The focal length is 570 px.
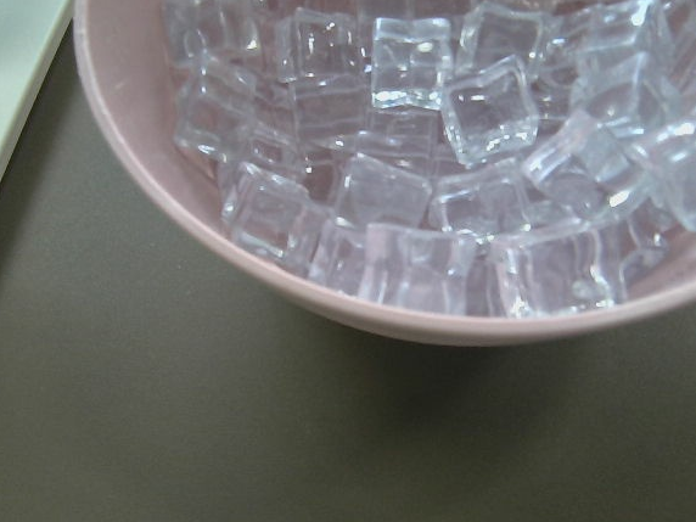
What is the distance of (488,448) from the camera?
185mm

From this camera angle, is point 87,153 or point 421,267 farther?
point 87,153

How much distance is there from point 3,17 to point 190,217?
214 mm

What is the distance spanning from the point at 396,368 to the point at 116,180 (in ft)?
0.445

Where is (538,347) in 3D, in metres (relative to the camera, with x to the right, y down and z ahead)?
(0.066, 0.030, 0.197)

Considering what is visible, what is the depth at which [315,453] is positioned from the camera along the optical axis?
0.186 metres

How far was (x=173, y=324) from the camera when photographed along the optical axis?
0.674ft

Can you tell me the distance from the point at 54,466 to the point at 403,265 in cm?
13.9

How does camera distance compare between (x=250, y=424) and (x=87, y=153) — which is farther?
(x=87, y=153)

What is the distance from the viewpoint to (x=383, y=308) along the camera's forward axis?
0.109 meters

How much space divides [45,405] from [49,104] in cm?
13.2

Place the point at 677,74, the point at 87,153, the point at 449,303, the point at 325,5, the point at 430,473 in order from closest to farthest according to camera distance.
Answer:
the point at 449,303
the point at 677,74
the point at 430,473
the point at 325,5
the point at 87,153

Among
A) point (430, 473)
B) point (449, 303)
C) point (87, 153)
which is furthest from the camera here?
point (87, 153)

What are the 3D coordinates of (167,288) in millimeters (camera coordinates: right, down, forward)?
(-67, 10, 211)

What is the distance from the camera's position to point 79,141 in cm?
23.8

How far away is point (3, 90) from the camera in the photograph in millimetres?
240

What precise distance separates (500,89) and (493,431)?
10.9cm

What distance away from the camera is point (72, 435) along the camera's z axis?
0.630 feet

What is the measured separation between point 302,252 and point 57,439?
0.359 feet

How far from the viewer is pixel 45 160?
23.5 cm

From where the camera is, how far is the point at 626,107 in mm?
151

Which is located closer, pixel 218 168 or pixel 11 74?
pixel 218 168

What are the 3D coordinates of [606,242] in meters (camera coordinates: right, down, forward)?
(0.063, -0.004, 0.138)
